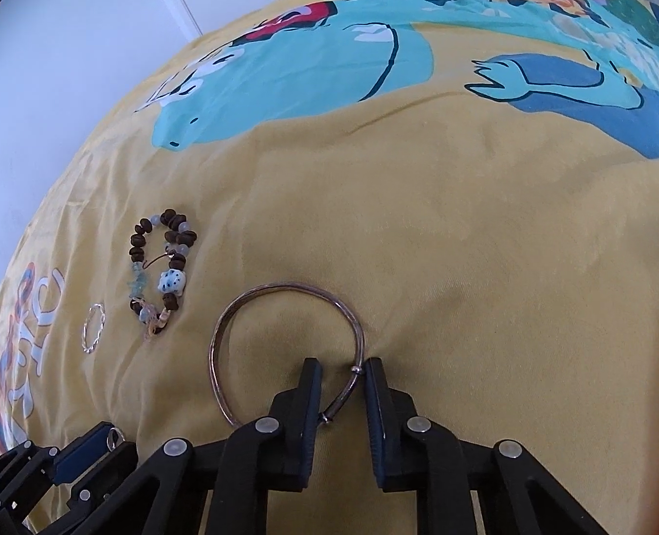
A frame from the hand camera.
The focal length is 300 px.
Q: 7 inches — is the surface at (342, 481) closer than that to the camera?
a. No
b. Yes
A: b.
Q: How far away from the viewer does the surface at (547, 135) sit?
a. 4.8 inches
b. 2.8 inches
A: a.
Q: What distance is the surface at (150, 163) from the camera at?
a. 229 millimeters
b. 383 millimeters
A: a.
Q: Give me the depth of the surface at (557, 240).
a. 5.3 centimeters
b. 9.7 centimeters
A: b.
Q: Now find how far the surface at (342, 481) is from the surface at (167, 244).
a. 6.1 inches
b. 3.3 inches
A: a.
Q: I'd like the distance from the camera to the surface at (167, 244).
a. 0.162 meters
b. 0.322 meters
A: a.
